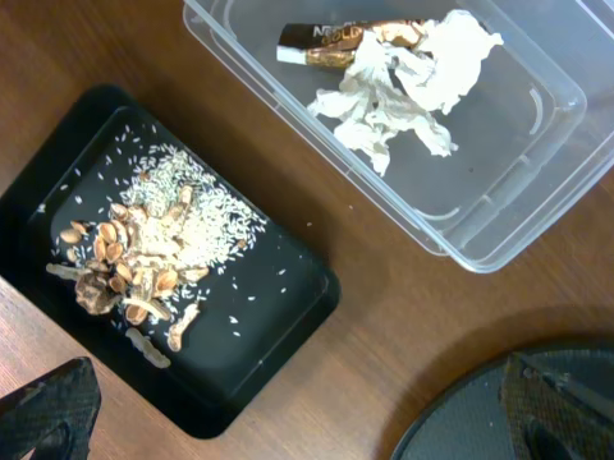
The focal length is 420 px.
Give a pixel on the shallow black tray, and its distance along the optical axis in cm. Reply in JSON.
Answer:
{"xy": [251, 346], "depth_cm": 37.9}

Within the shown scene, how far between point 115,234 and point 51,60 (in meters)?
0.165

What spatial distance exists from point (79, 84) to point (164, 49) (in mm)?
82

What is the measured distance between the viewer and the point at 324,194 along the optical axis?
371mm

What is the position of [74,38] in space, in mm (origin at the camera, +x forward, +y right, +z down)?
(365, -206, -170)

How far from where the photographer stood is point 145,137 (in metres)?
0.367

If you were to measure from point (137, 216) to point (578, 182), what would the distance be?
34.4 cm

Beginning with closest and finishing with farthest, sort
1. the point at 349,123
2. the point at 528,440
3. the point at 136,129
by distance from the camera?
the point at 528,440 < the point at 349,123 < the point at 136,129

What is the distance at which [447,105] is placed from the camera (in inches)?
13.52

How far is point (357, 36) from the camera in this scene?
1.070 ft

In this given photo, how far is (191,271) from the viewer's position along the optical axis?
0.372 meters

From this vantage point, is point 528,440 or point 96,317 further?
point 96,317

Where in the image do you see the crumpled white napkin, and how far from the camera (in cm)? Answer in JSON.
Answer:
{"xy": [404, 77], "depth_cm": 32.9}

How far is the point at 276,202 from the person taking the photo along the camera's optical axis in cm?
37.1

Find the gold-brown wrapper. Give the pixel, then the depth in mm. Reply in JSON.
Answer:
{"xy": [334, 42], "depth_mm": 333}

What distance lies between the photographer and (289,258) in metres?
0.373

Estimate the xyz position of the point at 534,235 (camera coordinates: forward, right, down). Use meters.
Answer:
(0.268, 0.147, 0.004)

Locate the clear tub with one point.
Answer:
(558,153)

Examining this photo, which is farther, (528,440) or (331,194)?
(331,194)

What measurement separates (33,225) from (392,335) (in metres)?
0.341

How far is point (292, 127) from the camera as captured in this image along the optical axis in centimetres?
36.6
